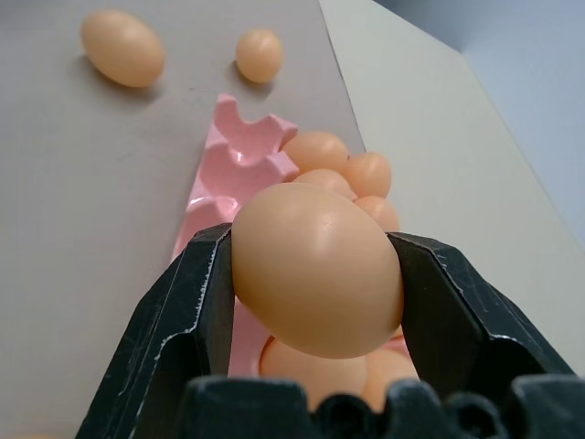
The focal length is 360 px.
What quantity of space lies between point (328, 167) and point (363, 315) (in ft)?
0.508

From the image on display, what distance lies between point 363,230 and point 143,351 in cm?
5.5

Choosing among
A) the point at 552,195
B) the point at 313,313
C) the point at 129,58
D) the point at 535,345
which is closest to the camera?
the point at 535,345

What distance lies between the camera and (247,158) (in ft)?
0.769

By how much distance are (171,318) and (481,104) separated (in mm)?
704

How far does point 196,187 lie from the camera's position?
0.180 metres

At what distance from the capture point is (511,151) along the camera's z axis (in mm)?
575

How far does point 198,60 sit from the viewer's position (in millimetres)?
291

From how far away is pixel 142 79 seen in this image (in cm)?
22.0

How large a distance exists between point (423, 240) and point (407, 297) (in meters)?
0.015

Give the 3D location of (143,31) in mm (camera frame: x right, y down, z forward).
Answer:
(-87, -112, 214)

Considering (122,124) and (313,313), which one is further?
(122,124)

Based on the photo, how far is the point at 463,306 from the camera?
65 millimetres

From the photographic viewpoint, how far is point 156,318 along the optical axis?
63mm

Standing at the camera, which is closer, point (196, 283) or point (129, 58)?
point (196, 283)

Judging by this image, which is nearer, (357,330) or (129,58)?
(357,330)

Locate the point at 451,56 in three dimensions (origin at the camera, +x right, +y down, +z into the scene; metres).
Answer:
(0.319, -0.319, 0.702)

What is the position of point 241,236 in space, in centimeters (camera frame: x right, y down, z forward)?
(-1.2, 0.4, 9.1)

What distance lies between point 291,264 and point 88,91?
0.661 ft

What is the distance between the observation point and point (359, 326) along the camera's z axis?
8.3 centimetres

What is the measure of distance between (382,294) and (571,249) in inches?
20.39

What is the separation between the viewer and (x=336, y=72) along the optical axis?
41.1cm

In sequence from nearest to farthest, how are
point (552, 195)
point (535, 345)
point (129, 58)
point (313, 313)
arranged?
point (535, 345) < point (313, 313) < point (129, 58) < point (552, 195)
